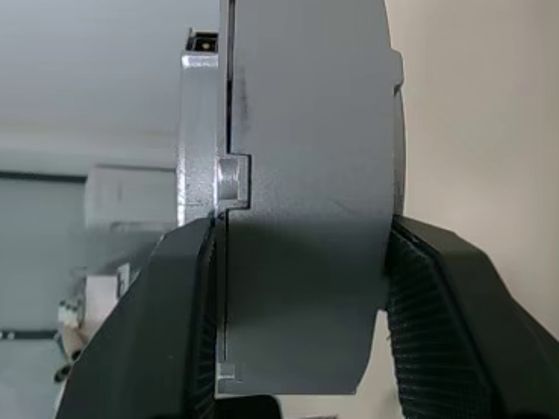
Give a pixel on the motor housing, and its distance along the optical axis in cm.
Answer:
[303, 215], 9.0 cm

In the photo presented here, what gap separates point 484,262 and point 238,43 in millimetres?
50

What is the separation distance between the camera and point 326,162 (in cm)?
9.1

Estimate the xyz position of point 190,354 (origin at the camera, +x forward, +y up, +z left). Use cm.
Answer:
(6.4, -1.5, 1.0)

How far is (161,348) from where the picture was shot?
0.065 meters

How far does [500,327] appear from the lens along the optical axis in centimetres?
7.1

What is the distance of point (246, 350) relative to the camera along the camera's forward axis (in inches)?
3.96

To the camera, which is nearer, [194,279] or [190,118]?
[194,279]

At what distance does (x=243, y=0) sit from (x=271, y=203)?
3.6 centimetres

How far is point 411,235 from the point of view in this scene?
0.287 feet

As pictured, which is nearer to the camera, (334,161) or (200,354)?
(200,354)

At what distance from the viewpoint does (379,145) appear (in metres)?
0.093

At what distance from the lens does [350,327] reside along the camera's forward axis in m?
0.100

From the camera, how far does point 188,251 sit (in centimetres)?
7.9

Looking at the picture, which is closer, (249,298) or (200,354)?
(200,354)

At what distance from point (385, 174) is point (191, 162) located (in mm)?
32

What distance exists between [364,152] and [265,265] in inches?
0.90

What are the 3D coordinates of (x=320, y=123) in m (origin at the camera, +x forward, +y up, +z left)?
(0.093, 0.013, -0.006)
